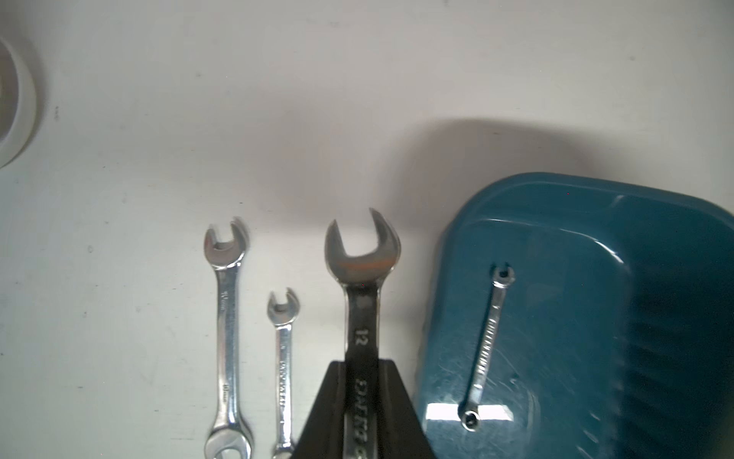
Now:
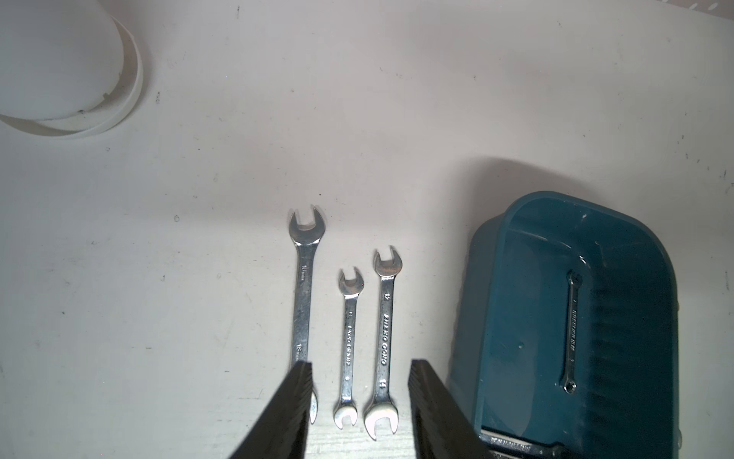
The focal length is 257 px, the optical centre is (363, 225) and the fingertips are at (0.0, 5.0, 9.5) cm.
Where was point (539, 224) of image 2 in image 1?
[536, 211]
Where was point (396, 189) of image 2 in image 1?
[334, 182]
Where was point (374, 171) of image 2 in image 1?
[305, 162]
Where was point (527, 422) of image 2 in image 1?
out of view
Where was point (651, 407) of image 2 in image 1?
out of view
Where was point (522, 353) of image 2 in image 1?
[517, 389]
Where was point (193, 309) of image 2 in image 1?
[116, 346]
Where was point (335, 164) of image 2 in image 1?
[256, 161]
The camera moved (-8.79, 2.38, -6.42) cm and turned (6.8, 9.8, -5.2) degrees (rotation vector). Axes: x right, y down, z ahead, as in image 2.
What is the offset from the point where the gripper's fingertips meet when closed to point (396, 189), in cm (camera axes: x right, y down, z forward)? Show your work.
In image 1: (334, 182)
Lens distortion: small
Without the rotation = (334, 182) rotated by (-6.8, -9.8, 5.2) degrees = (292, 207)
Disparity in x = 292 - 396 = -104 px
Pixels from centre = 292 - 363 = -71 px
Depth = (focal length * move right - pixels from centre * move ahead) / disparity = (257 * (-8.79) - (-71) * (-6.42)) / (-104) = (-2259.03 - 455.82) / (-104) = -2714.85 / (-104) = 26.1 cm
Right of the camera ~ 3.3 cm
Down from the camera ~ -3.4 cm
Offset = (right, down, depth) - fingertips = (3.3, -3.4, 26.1) - (0.0, 5.0, 9.5) = (3.3, -8.4, 16.6) cm
If I closed now, would that point be between the fingertips? no
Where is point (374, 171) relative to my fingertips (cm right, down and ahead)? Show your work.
In image 1: (305, 162)
Lens distortion: small
Without the rotation = (305, 162) rotated by (-6.8, -9.8, 5.2) degrees = (263, 184)
Disparity in x = 263 - 374 = -111 px
Pixels from centre = 263 - 363 = -100 px
Depth = (focal length * move right - pixels from centre * move ahead) / disparity = (257 * (-8.79) - (-100) * (-6.42)) / (-111) = (-2259.03 - 642) / (-111) = -2901.03 / (-111) = 26.1 cm
Right of the camera ~ 1.1 cm
Down from the camera ~ -5.1 cm
Offset = (right, down, depth) - fingertips = (1.1, -5.1, 26.1) - (0.0, 5.0, 9.5) = (1.1, -10.1, 16.6) cm
If I closed now, would that point be between the fingertips? no
